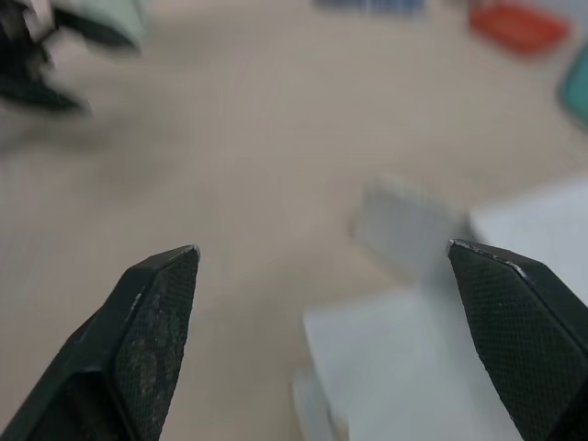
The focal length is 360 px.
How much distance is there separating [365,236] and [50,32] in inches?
11.65

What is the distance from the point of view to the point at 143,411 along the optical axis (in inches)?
2.50

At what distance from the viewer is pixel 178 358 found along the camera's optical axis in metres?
0.082

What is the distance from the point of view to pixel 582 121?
365 millimetres

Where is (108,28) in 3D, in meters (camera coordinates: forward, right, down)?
(0.289, -0.149, -0.158)

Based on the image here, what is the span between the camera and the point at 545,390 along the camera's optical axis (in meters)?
0.063

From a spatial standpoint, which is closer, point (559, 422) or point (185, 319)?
point (559, 422)

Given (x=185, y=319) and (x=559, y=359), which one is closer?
(x=559, y=359)

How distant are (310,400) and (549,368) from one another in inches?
6.72

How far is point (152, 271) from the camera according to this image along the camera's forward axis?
72 millimetres

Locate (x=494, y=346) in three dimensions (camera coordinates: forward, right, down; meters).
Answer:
(0.078, 0.045, 0.027)

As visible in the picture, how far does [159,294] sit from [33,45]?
30.0 centimetres

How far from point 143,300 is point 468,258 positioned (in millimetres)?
76

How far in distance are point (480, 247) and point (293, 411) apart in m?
0.162

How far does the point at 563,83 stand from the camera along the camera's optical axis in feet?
1.318

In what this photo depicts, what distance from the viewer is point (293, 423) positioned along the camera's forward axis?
0.201 metres

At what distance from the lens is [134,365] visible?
0.200ft

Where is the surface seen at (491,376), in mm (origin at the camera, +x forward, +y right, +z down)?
(80, 45, 35)

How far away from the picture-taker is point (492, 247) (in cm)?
8.7
